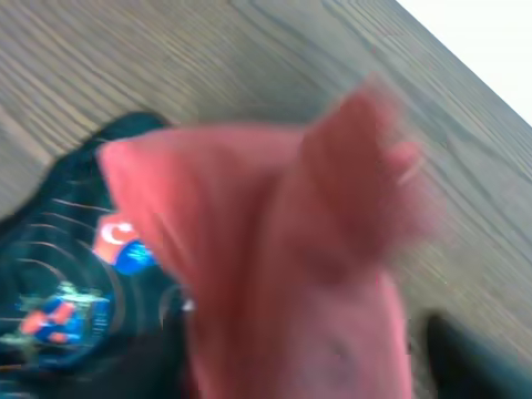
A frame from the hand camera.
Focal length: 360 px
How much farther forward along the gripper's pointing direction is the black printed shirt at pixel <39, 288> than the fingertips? 0.086 m.
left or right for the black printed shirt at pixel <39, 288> Left.
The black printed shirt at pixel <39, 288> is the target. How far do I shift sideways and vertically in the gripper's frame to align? Left by 0.149 m, down by 0.060 m.
